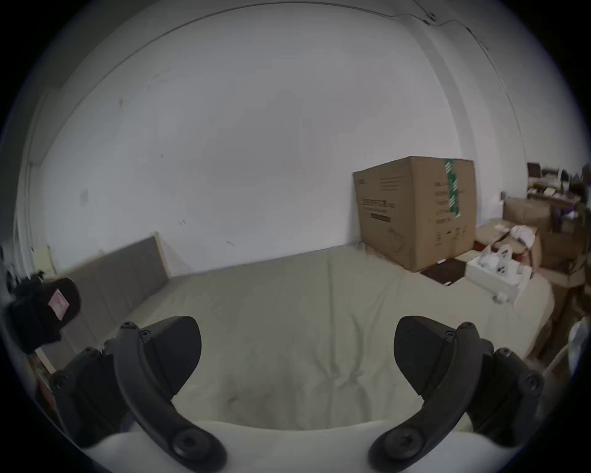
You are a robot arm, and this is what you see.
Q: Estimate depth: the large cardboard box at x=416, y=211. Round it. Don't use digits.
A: Fifty-nine centimetres
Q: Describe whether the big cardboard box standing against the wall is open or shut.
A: The big cardboard box is shut.
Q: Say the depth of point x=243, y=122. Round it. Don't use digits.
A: Ninety-nine centimetres
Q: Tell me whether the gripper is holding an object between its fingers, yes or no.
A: No, it's empty.
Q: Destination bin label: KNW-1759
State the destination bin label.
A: KNW-1759
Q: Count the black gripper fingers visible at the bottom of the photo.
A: There are two black gripper fingers.
